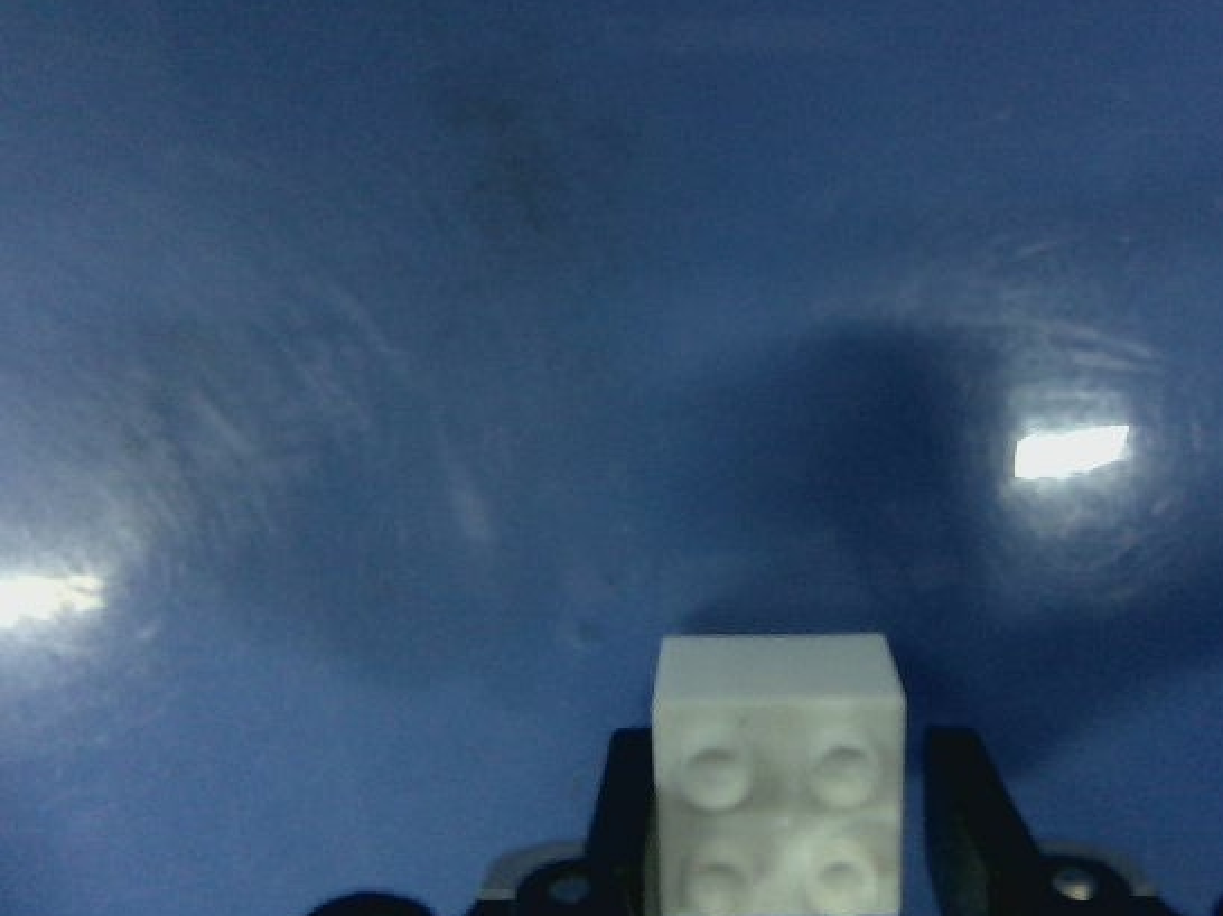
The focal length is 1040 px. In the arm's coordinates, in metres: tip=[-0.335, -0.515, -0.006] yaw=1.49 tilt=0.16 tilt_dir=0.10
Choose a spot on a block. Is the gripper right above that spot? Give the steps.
Block: at (778, 731)
Going straight down, the gripper lands at: (803, 782)
Offset right in the image ≈ -0.006 m
Offset up in the image ≈ 0.023 m
Image right, in the arm's axes = (cos(yaw), sin(yaw)) = (cos(1.49), sin(1.49)) = (0.081, 0.997)
Image up, in the arm's axes = (-sin(yaw), cos(yaw)) = (-0.997, 0.081)
Move = offset right · image right + offset up · image up = -0.006 · (0.081, 0.997) + 0.023 · (-0.997, 0.081) = (-0.023, -0.004) m
Goal = tip + move = (-0.335, -0.515) + (-0.023, -0.004) = (-0.358, -0.519) m
Length of the move = √((-0.023)² + (-0.004)²) = 0.023 m
Lined up (within 0.02 m)? 0.023 ≥ 0.02, so no
